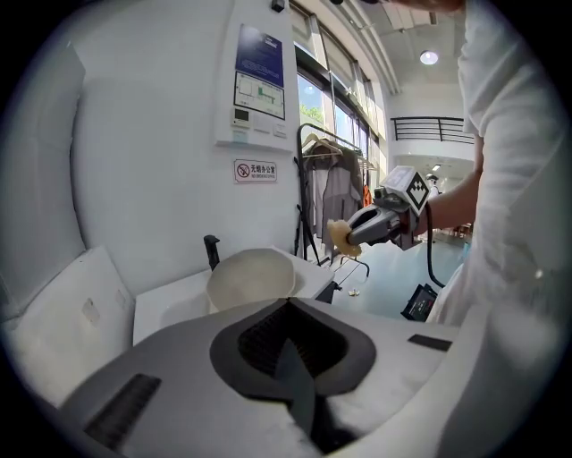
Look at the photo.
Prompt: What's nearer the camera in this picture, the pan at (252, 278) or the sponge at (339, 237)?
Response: Pretty sure it's the sponge.

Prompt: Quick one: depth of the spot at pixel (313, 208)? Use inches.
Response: I'd estimate 39.1 inches.

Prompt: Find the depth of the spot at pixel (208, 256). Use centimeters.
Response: About 47.9 centimeters from the camera.

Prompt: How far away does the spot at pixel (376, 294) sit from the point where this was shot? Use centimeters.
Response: I'd estimate 122.1 centimeters.

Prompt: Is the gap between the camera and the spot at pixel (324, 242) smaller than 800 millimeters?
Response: No

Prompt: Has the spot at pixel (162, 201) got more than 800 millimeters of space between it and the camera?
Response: No

